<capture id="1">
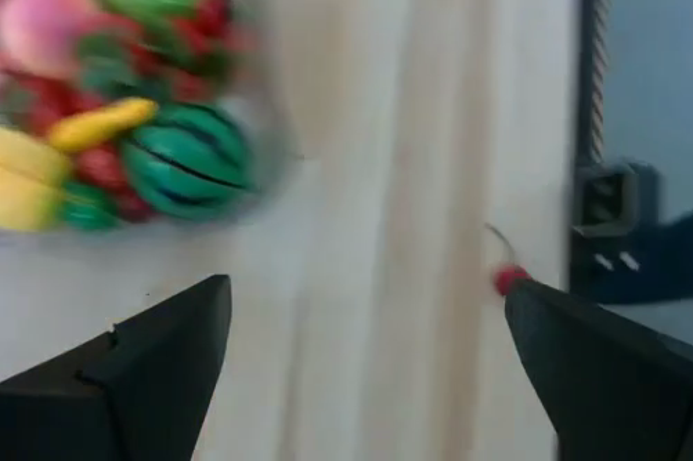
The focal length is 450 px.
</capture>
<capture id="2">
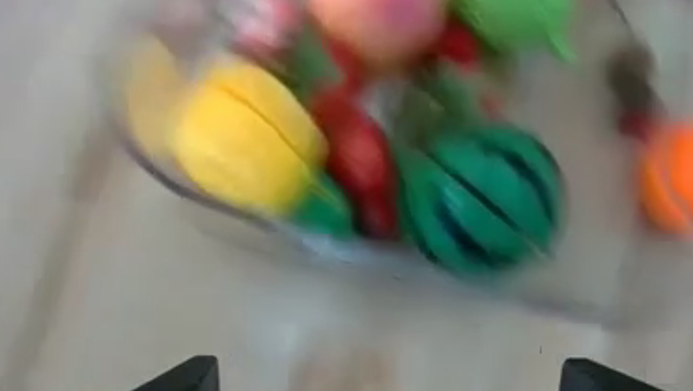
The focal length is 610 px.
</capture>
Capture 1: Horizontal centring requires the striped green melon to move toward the right.
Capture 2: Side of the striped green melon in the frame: right.
